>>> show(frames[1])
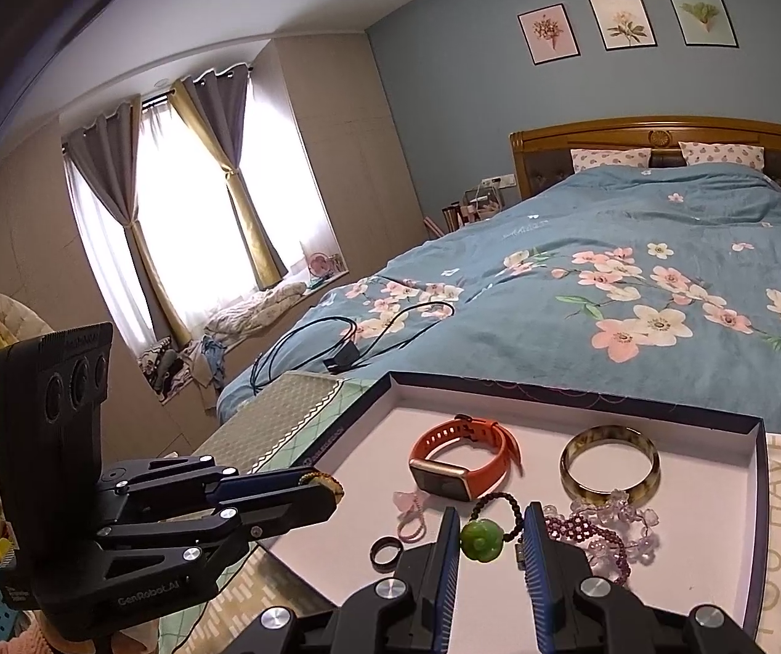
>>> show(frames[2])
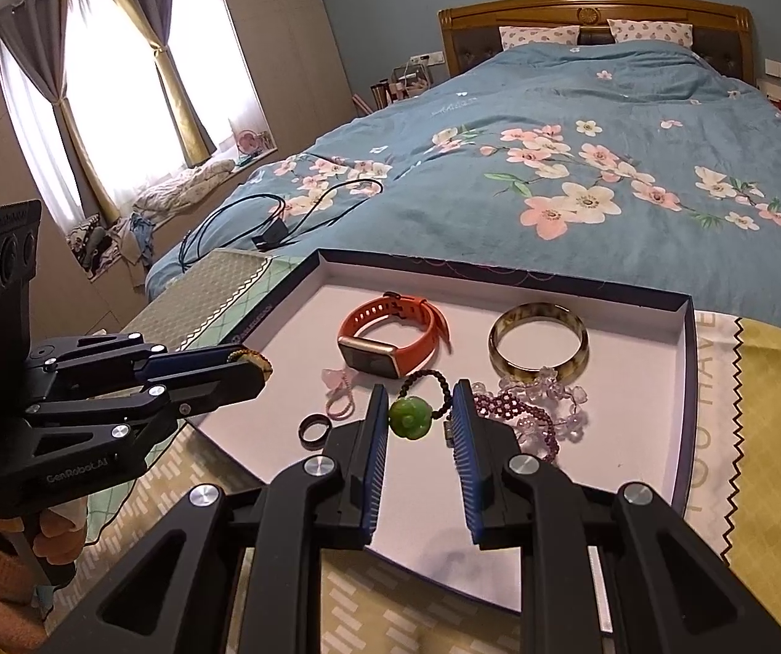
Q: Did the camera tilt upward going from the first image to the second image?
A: no
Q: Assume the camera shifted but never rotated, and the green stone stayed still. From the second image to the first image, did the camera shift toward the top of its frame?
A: yes
